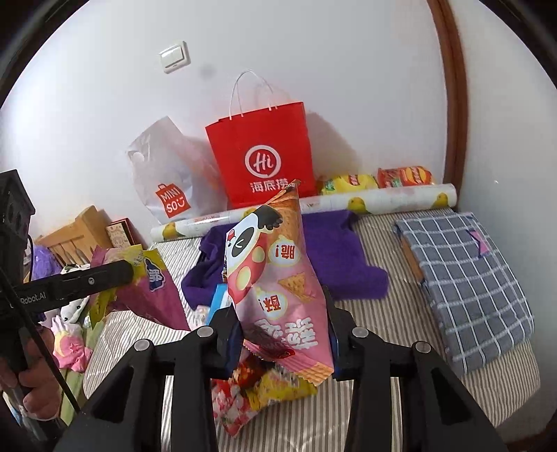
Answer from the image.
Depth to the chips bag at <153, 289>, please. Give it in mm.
Its depth is about 151 millimetres.
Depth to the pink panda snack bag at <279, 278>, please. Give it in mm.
Its depth is about 90 millimetres.
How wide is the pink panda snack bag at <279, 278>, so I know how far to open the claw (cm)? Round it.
About 4 centimetres.
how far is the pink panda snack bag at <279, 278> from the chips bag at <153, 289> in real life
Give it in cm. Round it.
Close to 12 centimetres.
